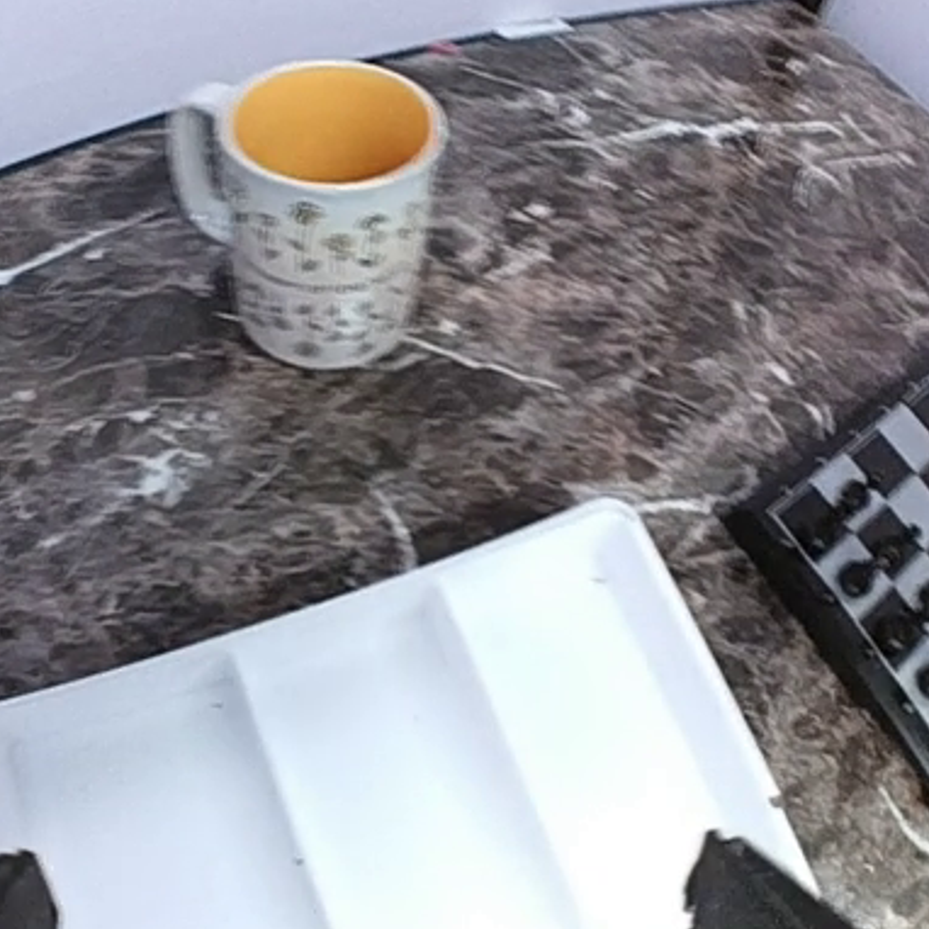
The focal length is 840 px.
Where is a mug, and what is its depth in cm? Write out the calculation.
Pixel: (329, 142)
Opposite edges: (307, 62), (307, 366)
Size in pixels = 366 - 62 = 304 px
Physical size ≈ 13.7 cm
Distance from the camera = focal length · physical size / size in pixels = 840 · 13.7 / 304 = 37.9 cm
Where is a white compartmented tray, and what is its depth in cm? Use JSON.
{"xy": [409, 808], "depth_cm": 29.4}
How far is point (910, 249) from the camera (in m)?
0.473
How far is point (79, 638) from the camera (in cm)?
32.6
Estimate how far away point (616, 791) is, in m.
0.298
